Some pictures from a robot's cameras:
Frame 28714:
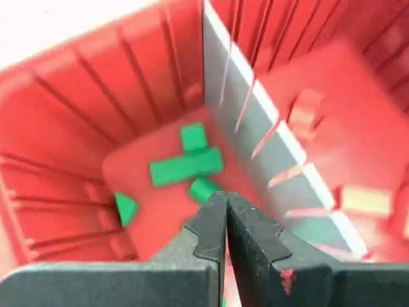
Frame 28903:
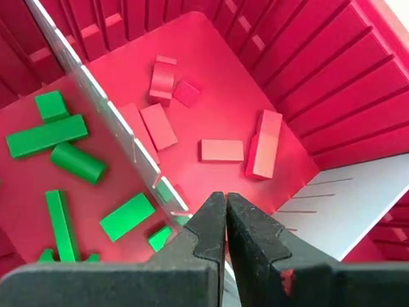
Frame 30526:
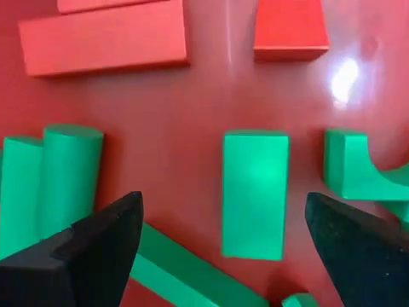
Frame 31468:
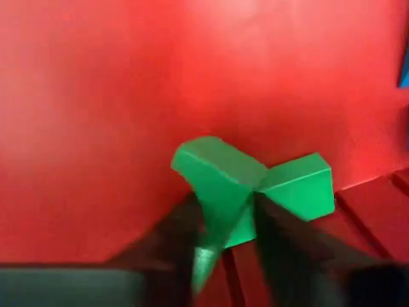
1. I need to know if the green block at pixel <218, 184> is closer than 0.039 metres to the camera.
No
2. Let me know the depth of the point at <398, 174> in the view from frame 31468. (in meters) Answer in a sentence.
The camera is separated from the point at <398, 174> in the view from frame 31468 by 0.128 metres.
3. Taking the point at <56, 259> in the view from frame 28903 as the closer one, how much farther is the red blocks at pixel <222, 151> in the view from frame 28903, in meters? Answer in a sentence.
From the viewpoint, the red blocks at pixel <222, 151> in the view from frame 28903 is farther than the point at <56, 259> in the view from frame 28903 by approximately 0.065 metres.
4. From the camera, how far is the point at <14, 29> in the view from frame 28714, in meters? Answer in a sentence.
Measured from the camera, the point at <14, 29> in the view from frame 28714 is 0.344 metres away.
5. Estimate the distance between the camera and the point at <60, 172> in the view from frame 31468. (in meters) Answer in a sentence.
Measured from the camera, the point at <60, 172> in the view from frame 31468 is 0.123 metres away.
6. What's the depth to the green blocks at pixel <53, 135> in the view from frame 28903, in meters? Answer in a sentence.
In camera coordinates, the green blocks at pixel <53, 135> in the view from frame 28903 has a depth of 0.342 metres.
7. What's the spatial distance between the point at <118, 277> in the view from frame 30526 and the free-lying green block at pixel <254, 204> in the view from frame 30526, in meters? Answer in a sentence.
A string stretched from the point at <118, 277> in the view from frame 30526 to the free-lying green block at pixel <254, 204> in the view from frame 30526 would measure 0.068 metres.
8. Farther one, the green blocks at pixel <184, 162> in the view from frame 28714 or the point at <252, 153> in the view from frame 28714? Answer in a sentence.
Between the green blocks at pixel <184, 162> in the view from frame 28714 and the point at <252, 153> in the view from frame 28714, the object deeper in the scene is the green blocks at pixel <184, 162> in the view from frame 28714.
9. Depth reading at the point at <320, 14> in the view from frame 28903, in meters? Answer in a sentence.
The estimated depth of the point at <320, 14> in the view from frame 28903 from the camera is 0.285 metres.
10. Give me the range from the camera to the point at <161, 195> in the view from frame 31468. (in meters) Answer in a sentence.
Judging by eye, the point at <161, 195> in the view from frame 31468 is 0.132 metres from the camera.
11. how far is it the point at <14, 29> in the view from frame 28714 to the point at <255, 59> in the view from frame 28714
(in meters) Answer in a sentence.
The real-world distance between the point at <14, 29> in the view from frame 28714 and the point at <255, 59> in the view from frame 28714 is approximately 0.306 metres.
